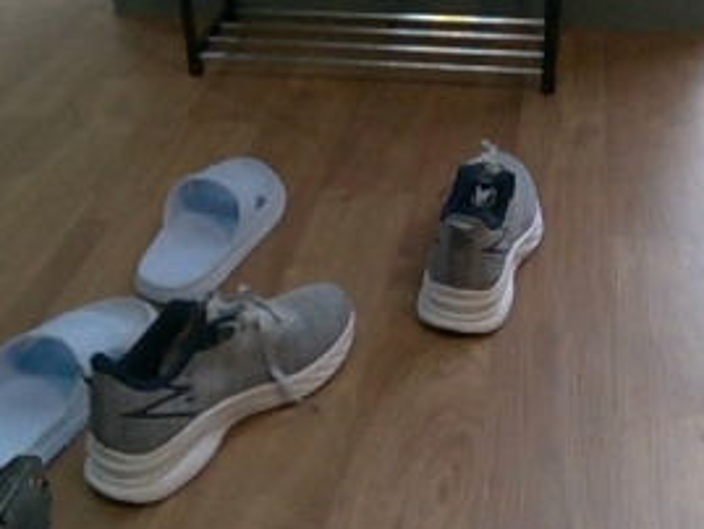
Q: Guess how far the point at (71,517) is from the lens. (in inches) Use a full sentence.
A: From the viewpoint of this photo, the point at (71,517) is 31.3 inches away.
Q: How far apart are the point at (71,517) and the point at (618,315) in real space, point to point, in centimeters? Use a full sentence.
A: Between the point at (71,517) and the point at (618,315), the distance is 52.2 centimeters.
